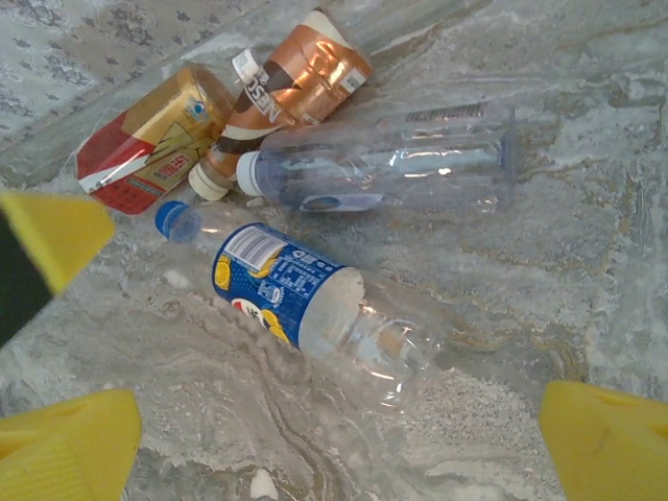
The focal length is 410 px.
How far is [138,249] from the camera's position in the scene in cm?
38.2

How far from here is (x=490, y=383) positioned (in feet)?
0.711

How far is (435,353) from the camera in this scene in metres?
0.234

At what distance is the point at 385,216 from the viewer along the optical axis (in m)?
0.272

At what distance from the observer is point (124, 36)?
1.466 ft

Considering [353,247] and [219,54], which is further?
[219,54]

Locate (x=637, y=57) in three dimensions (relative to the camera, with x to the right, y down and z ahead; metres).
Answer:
(0.169, -0.108, 0.226)

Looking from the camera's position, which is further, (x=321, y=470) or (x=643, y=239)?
(x=321, y=470)

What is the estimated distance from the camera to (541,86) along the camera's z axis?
9.73 inches

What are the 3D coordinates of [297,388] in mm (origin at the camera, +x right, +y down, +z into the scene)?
(-25, 91, 268)

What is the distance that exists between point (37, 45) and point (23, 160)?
0.559 feet

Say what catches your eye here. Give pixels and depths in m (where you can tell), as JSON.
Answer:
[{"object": "clear white-capped bottle", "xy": [397, 168]}, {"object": "brown-labelled bottle", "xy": [308, 78], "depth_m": 0.264}, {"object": "blue-labelled bottle", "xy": [283, 287], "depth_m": 0.221}, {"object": "red-and-gold bottle", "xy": [158, 141], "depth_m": 0.319}]

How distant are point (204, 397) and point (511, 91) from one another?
29.9 cm

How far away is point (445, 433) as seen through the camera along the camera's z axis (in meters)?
0.220

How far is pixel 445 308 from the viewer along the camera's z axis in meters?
0.238

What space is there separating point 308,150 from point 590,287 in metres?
0.174

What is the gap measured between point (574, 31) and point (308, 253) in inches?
8.32

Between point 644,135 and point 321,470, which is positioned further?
point 321,470
